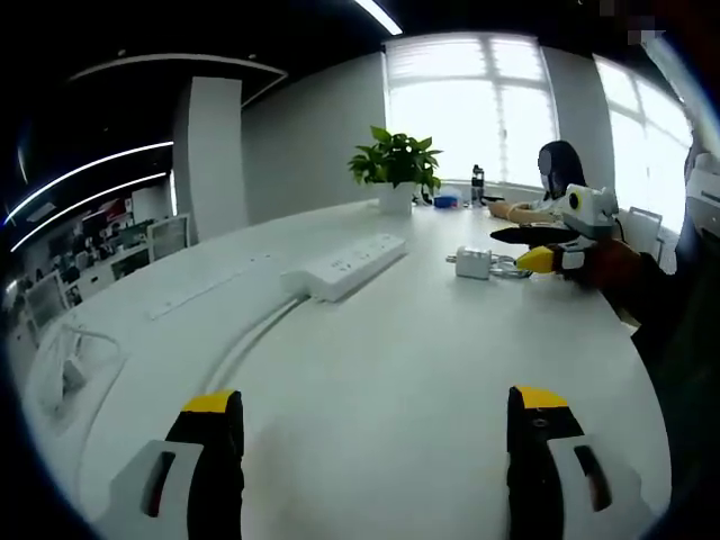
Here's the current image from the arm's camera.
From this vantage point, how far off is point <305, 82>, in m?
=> It's roughly 2.158 metres from the lens.
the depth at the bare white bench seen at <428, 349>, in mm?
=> The camera is 183 millimetres from the bare white bench seen at <428, 349>.
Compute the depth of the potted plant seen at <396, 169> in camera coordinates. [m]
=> It's about 0.807 metres away.
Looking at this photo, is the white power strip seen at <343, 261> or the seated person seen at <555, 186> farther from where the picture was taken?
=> The seated person is the farther one.
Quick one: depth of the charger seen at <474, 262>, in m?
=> Roughly 0.288 metres from the viewpoint.
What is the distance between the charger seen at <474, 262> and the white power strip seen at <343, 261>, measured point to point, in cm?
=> I'd say 16.8 centimetres.
